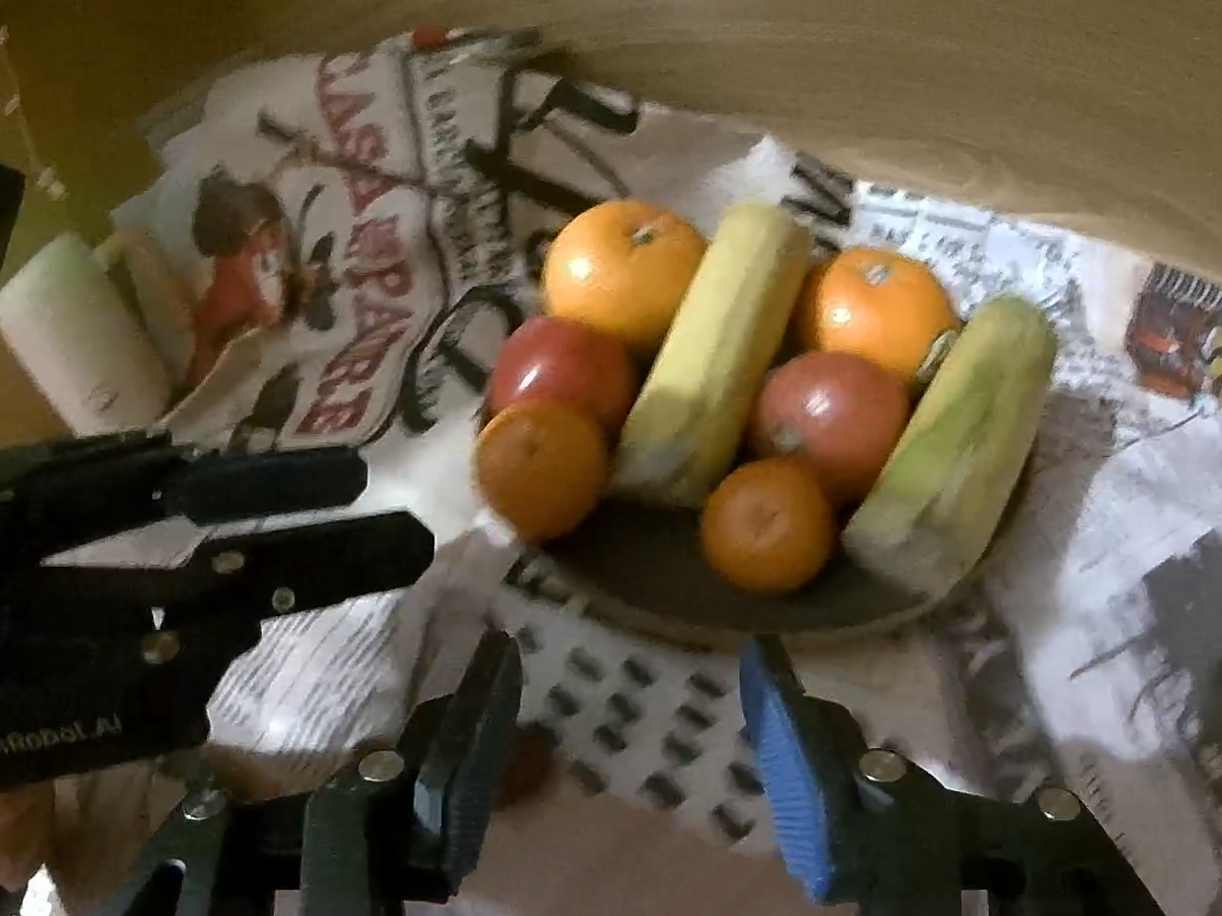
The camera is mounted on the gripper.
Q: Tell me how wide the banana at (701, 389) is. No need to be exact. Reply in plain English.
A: To grasp the banana at (701, 389), the gripper must open about 3 centimeters.
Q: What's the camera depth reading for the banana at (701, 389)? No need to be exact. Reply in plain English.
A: The banana at (701, 389) has a depth from the camera of 17 centimeters.
